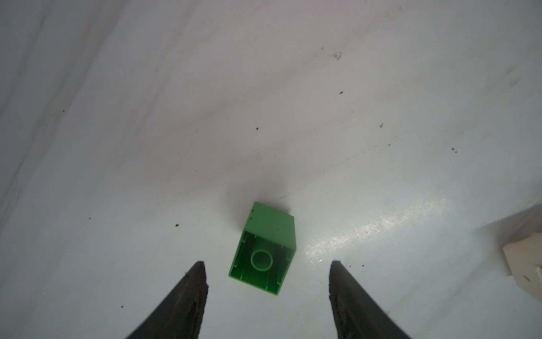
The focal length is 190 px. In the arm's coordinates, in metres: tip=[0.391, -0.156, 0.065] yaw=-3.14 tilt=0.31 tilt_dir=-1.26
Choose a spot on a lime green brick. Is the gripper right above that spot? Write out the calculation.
Lime green brick: pixel (266, 249)
Spot straight below the gripper: (271, 250)
Gap right in the image ≈ -0.003 m
Gap up in the image ≈ 0.001 m
Image right, in the arm's axes = (cos(yaw), sin(yaw)) = (cos(-3.14), sin(-3.14)) = (-1.000, -0.002)
Image up, in the arm's axes = (-sin(yaw), cos(yaw)) = (0.002, -1.000)
Move = gap right * image right + gap up * image up = -0.003 * (-1.000, -0.002) + 0.001 * (0.002, -1.000) = (0.003, -0.001) m
Goal = tip + move = (0.391, -0.156) + (0.003, -0.001) = (0.394, -0.157) m
Length of the move = sqrt(0.003^2 + (-0.001)^2) = 0.003 m
Lined up (within 0.02 m)? 0.003 < 0.02, so yes
